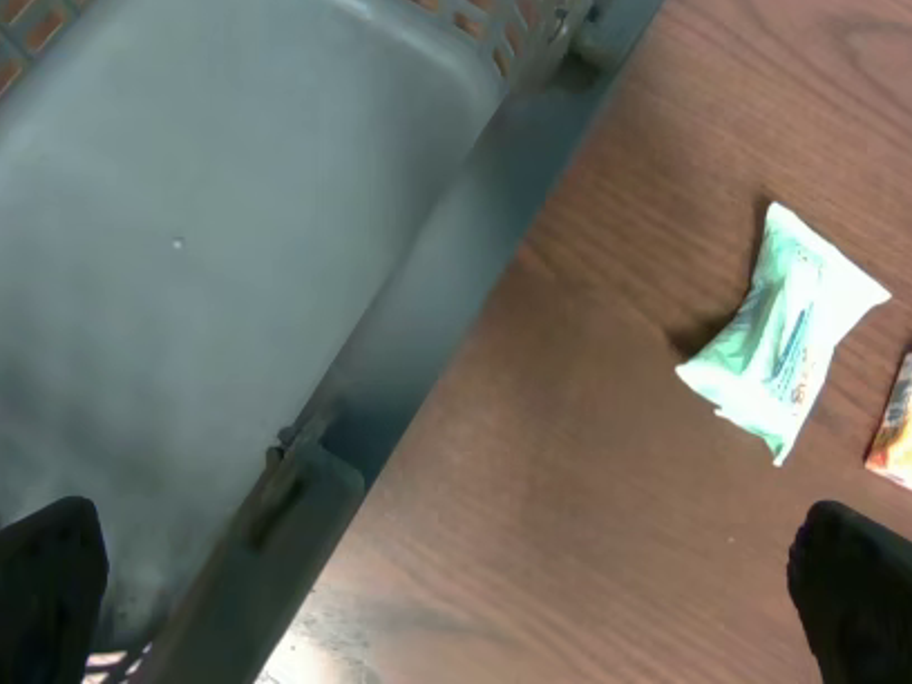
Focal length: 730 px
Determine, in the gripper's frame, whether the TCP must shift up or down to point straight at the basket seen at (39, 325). Down.
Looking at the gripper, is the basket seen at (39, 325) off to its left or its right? left
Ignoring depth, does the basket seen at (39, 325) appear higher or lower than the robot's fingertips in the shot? Higher.
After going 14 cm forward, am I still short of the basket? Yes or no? Yes.
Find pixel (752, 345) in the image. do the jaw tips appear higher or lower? Lower.
